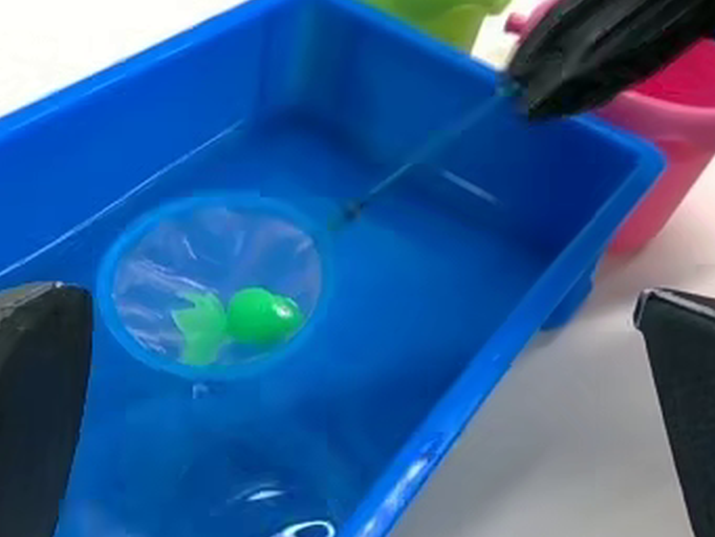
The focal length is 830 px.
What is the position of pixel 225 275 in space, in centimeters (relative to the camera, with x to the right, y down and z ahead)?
(-4.5, 0.3, 28.1)

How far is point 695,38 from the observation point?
0.244 metres

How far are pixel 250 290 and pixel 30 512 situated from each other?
199 mm

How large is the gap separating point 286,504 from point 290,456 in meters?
0.017

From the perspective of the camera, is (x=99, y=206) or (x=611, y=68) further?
(x=99, y=206)

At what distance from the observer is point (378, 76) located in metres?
0.388

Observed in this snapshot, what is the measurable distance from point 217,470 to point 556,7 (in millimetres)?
179

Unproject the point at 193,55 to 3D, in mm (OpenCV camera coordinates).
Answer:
(-68, -87, 345)

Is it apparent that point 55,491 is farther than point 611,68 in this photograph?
No

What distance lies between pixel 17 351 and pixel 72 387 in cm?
2.0

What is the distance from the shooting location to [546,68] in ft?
0.834

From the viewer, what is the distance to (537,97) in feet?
0.830

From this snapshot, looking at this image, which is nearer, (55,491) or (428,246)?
(55,491)

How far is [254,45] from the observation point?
0.379 m

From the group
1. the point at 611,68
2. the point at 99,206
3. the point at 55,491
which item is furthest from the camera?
the point at 99,206

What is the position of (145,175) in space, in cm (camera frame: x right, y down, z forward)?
(-9.1, -4.0, 35.5)

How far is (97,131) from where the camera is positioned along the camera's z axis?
313 mm

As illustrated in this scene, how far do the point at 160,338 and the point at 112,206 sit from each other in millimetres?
107

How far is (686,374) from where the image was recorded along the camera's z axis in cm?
9.1

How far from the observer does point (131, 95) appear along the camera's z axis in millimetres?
321

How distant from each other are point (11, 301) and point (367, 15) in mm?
326

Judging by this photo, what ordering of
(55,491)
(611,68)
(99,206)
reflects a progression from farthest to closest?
(99,206) → (611,68) → (55,491)

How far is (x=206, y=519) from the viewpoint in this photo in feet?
0.827
